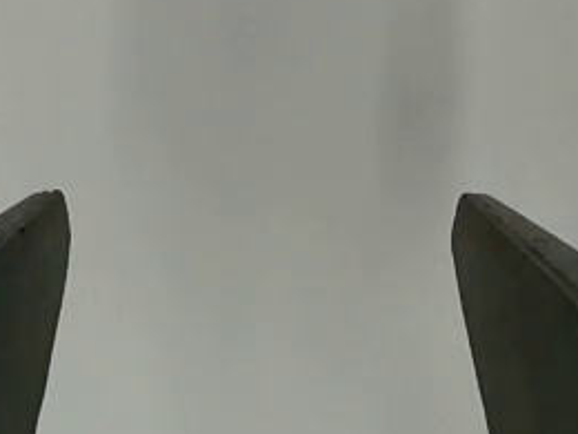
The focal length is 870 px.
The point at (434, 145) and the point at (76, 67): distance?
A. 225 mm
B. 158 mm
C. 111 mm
B
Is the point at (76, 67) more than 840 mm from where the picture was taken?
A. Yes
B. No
B
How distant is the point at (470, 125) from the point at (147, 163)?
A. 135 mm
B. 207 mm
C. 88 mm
A
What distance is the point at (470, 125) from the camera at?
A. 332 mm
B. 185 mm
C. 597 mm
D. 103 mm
A
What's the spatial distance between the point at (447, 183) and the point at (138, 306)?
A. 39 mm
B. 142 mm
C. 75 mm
B
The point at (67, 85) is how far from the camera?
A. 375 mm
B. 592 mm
A
